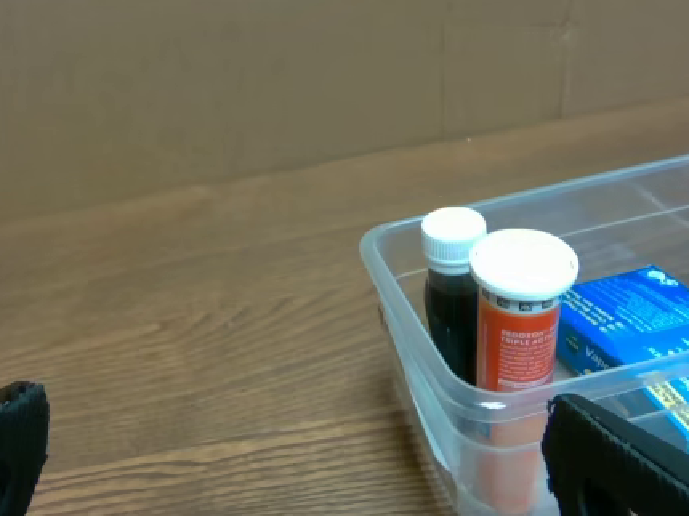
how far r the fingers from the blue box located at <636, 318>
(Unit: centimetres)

25.9 cm

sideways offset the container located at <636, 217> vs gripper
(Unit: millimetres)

right 201 mm

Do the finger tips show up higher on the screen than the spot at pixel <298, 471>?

yes

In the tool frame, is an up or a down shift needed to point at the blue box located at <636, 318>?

down

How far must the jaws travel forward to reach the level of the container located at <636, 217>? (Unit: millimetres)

206 mm

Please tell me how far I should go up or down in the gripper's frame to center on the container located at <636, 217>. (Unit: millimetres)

down 55 mm

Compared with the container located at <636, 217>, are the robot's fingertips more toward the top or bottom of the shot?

bottom

